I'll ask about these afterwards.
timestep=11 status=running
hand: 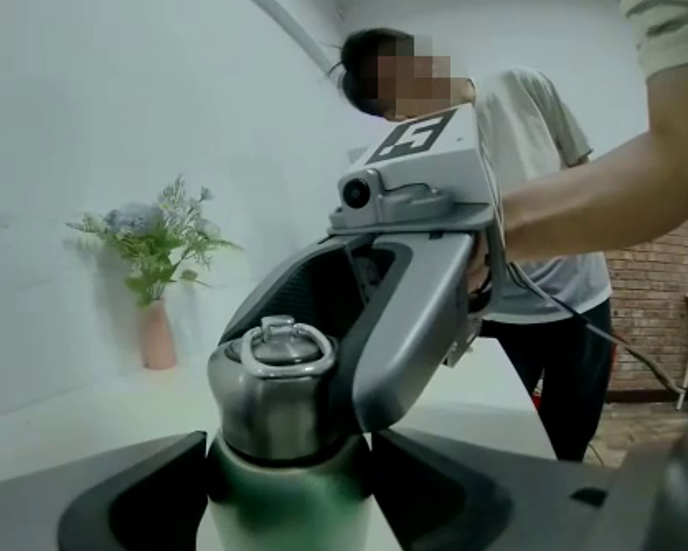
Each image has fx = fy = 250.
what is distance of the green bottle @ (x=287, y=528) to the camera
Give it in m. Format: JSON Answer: {"answer_m": 0.067}
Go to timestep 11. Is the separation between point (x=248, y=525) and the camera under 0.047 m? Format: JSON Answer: {"answer": false}
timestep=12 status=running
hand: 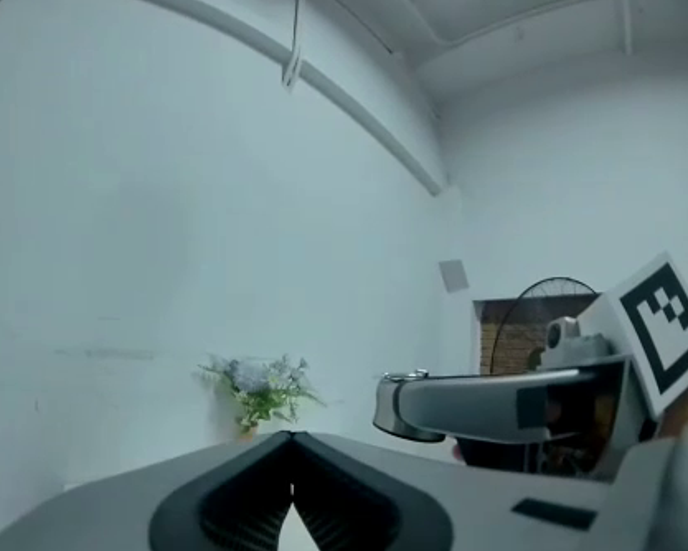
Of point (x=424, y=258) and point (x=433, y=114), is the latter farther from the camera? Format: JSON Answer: {"answer": true}
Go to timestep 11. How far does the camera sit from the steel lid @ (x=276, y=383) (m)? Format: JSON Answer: {"answer_m": 0.073}
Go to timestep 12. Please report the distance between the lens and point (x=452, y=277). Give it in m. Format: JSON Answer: {"answer_m": 1.603}
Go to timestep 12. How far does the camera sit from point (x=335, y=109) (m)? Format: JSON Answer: {"answer_m": 1.024}
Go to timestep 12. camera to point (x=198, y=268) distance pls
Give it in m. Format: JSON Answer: {"answer_m": 0.493}
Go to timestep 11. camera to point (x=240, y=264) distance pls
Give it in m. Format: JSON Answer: {"answer_m": 0.625}
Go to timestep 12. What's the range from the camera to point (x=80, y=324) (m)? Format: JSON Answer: {"answer_m": 0.287}
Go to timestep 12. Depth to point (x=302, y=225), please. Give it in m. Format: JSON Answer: {"answer_m": 0.759}
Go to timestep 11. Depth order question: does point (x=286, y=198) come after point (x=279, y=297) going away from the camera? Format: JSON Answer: {"answer": true}
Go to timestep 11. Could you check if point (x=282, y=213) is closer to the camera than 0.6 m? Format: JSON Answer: {"answer": false}
